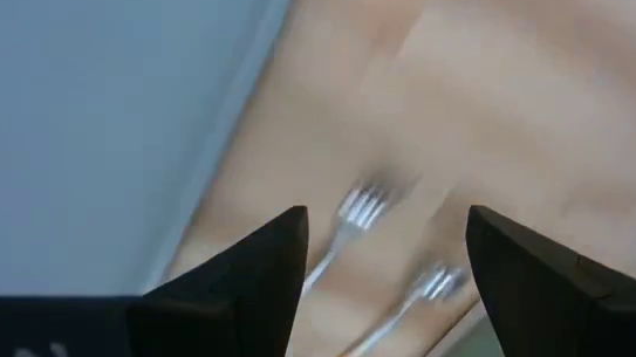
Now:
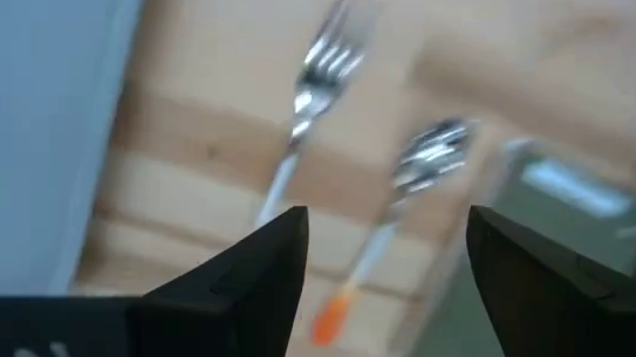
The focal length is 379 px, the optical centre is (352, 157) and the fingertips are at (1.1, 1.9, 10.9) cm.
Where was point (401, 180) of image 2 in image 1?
[409, 293]
